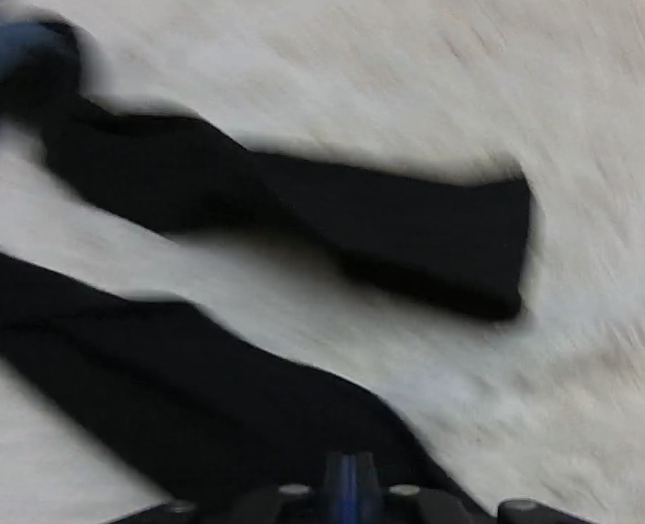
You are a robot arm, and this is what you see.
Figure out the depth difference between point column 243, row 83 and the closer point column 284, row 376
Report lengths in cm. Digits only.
11.5

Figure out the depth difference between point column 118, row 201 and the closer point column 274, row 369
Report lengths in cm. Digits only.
5.1

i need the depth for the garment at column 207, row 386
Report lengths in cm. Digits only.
21.3

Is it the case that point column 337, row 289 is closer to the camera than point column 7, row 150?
yes

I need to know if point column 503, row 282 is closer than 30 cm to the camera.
yes

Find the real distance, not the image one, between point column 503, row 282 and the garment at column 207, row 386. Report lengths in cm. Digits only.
14.0

